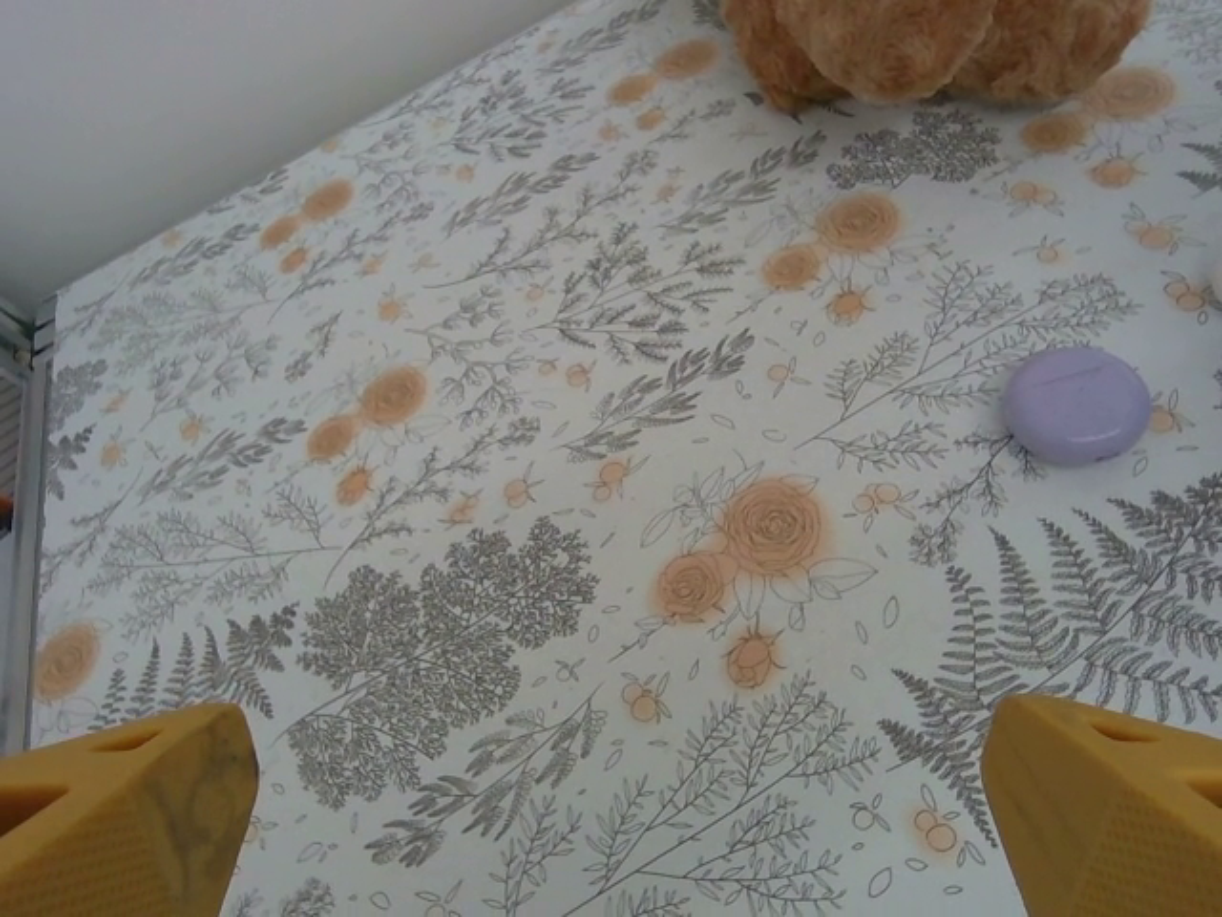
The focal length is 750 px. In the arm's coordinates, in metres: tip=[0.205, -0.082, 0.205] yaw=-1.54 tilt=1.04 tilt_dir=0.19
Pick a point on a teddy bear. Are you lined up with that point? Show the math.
Teddy bear: at (881, 52)
Spot straight below the gripper: (780, 869)
Offset right in the picture ≈ 0.091 m
Offset up in the picture ≈ 0.294 m
Picture right, in the arm's axes = (cos(yaw), sin(yaw)) = (cos(-1.54), sin(-1.54)) = (0.031, -1.000)
Picture up, in the arm's axes = (-sin(yaw), cos(yaw)) = (1.000, 0.031)
Move = offset right × picture right + offset up × picture up = 0.091 × (0.031, -1.000) + 0.294 × (1.000, 0.031) = (0.297, -0.082) m
Goal = tip + move = (0.205, -0.082) + (0.297, -0.082) = (0.502, -0.164) m
Distance to move = √(0.297² + (-0.082)²) = 0.308 m
Lined up (within 0.02 m)? 0.308 ≥ 0.02, so no
